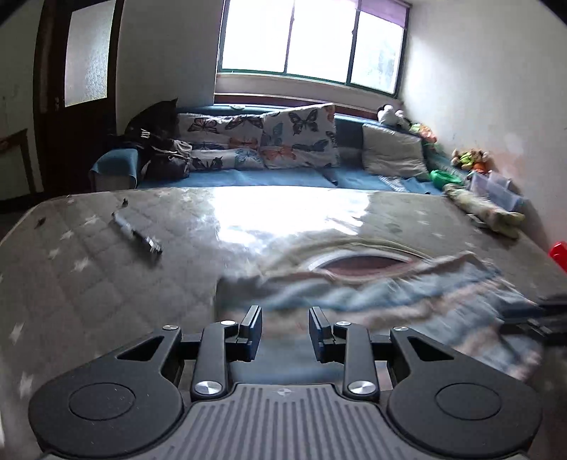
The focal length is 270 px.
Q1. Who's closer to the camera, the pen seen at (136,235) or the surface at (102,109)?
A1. the pen seen at (136,235)

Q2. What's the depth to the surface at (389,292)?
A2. 0.284 meters

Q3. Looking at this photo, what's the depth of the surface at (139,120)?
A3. 1.417 meters

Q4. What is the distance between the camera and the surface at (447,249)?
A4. 0.384 meters

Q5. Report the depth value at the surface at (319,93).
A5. 2.285 meters

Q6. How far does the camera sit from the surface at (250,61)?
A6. 2.101 meters

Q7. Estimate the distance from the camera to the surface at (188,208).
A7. 0.394 meters

